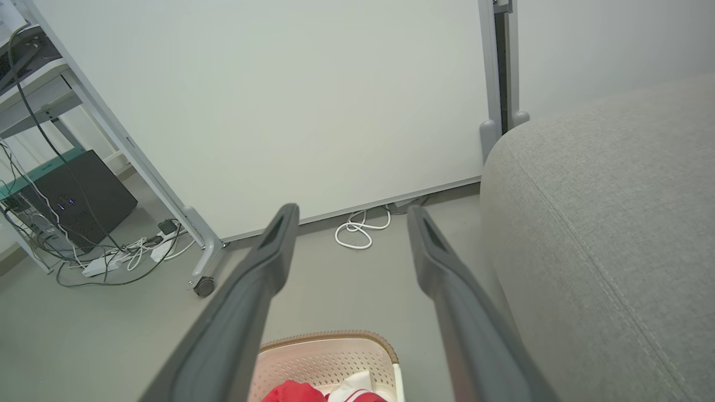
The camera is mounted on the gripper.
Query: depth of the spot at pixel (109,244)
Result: Roughly 150.5cm.
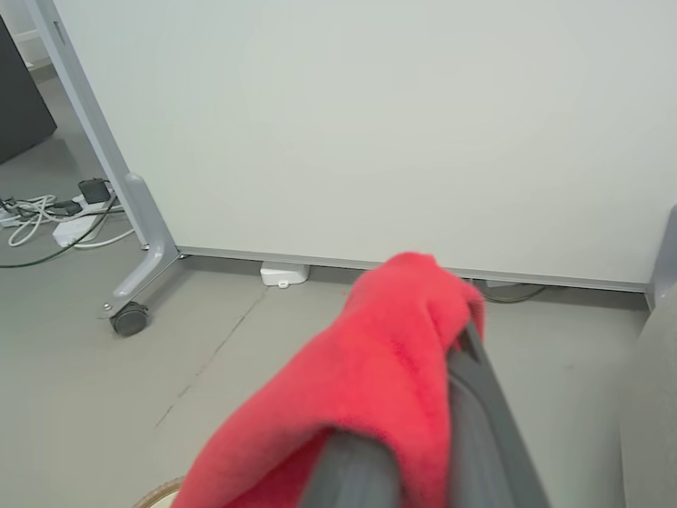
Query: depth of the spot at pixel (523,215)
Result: Roughly 66.8cm.
